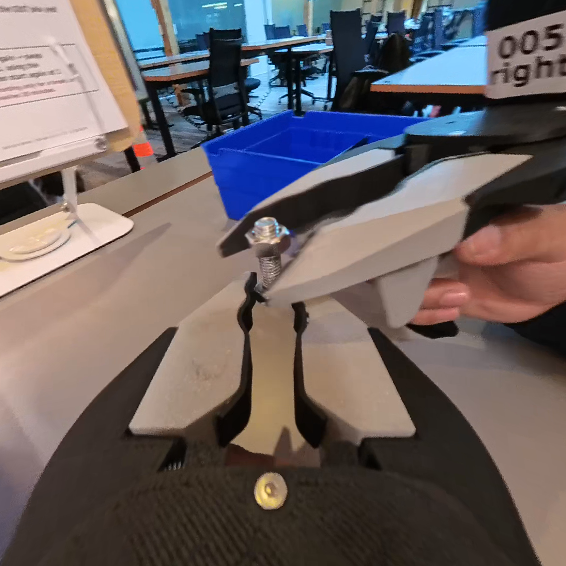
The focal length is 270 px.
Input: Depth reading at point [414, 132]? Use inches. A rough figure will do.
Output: Close to 6 inches.
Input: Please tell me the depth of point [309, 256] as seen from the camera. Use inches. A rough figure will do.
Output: It's about 3 inches away.
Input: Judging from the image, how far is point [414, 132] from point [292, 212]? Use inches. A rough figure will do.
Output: 3 inches
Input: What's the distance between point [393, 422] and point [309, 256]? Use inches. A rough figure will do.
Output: Straight line: 2 inches.
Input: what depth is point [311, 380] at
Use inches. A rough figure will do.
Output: That's 3 inches.
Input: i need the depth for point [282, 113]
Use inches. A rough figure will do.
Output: Roughly 18 inches from the viewpoint.
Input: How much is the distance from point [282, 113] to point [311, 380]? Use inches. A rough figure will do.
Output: About 19 inches.
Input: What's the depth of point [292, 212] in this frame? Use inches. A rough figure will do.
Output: It's roughly 5 inches from the lens.
